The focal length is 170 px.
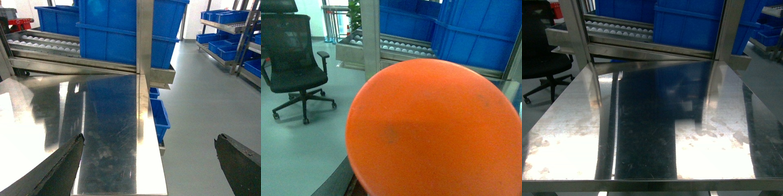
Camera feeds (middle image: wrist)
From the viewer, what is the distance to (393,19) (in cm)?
113.5

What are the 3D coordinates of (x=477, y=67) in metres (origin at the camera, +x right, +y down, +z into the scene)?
(0.396, -0.140, 0.762)

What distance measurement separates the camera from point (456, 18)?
0.72 metres

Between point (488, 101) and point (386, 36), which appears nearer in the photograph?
point (488, 101)

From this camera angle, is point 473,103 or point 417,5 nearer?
point 473,103

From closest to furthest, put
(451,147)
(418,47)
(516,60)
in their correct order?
(451,147)
(516,60)
(418,47)

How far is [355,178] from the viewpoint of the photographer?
0.240ft

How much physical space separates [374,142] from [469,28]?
2.690ft

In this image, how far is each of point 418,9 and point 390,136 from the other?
121.6 cm

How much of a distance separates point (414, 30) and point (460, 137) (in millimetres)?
1225

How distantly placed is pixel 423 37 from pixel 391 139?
1248mm

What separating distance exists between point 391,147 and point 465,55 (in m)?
0.84

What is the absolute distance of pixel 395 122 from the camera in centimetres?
6.3

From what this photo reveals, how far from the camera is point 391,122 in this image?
0.06 m

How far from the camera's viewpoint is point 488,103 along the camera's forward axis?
0.07 metres

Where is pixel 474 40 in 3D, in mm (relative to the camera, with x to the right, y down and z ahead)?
(374, -262, 748)

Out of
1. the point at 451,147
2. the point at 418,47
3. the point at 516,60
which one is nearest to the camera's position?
the point at 451,147

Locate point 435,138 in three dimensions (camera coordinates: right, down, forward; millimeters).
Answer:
(16, 15, 60)

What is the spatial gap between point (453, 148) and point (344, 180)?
47 mm

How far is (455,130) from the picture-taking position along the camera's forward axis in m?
0.06

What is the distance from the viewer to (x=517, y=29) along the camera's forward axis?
2.324 feet

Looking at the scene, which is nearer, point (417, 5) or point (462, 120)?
point (462, 120)

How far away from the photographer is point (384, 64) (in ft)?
2.39
